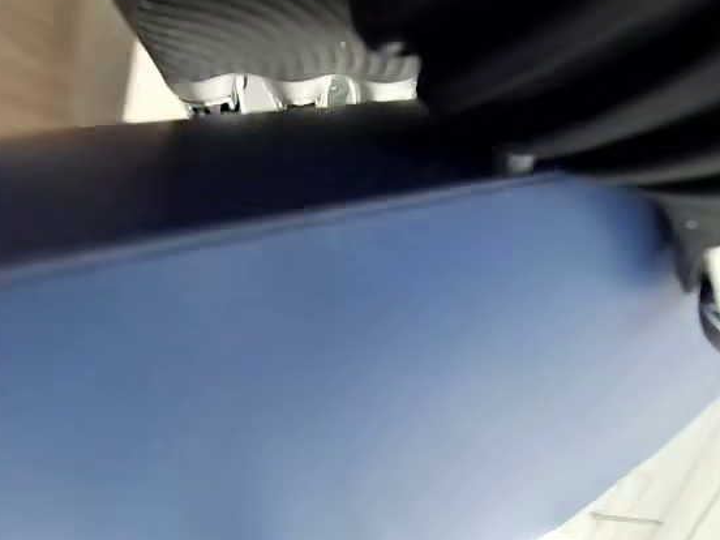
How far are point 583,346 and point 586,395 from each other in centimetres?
1.7

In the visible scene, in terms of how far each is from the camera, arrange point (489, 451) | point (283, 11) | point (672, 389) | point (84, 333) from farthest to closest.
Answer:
point (672, 389) > point (489, 451) > point (283, 11) > point (84, 333)

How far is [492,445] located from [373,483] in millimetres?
29

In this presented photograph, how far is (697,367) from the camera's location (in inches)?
4.43

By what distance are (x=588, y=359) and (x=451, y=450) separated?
0.037 metres

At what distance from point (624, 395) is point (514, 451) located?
3.6cm

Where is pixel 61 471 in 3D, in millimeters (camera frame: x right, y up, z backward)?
(-36, -25, -47)

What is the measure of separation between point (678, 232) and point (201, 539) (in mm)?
102

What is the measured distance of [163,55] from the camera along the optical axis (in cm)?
8.3

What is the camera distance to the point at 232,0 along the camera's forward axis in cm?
6.5

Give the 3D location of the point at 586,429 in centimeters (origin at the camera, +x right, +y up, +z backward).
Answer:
(5.9, -4.2, -10.2)

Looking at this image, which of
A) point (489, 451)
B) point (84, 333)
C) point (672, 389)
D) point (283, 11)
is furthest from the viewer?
point (672, 389)

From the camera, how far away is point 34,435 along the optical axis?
0.044 meters

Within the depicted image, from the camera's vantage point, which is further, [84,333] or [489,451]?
[489,451]

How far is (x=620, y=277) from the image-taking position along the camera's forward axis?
8.0 cm

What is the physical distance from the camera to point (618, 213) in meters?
0.071

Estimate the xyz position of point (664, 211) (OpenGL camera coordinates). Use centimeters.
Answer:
(5.6, 1.1, -7.4)

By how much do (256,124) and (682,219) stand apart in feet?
0.248

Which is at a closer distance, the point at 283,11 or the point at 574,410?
the point at 283,11

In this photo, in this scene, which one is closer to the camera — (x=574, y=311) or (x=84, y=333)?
(x=84, y=333)

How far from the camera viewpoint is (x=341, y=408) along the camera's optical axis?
0.062 m

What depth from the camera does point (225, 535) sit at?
64 mm

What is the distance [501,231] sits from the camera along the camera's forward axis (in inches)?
2.40
